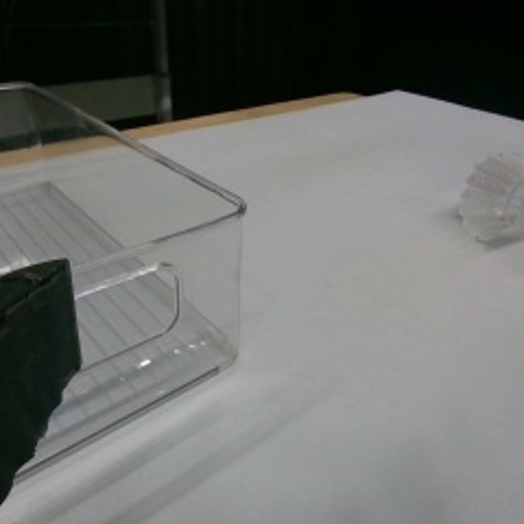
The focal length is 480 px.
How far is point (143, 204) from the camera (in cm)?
24.8
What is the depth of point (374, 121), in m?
0.57
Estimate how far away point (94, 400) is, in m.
0.17
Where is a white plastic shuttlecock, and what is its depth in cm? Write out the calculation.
Location: (509, 206)
Edges: (515, 157), (522, 233)
Size in pixels = √((522 − 515)² + (233 − 157)²) = 76 px
Real size ≈ 5.2 cm
Distance = focal length × real size / size in pixels = 480 × 5.2 / 76 = 32.8 cm
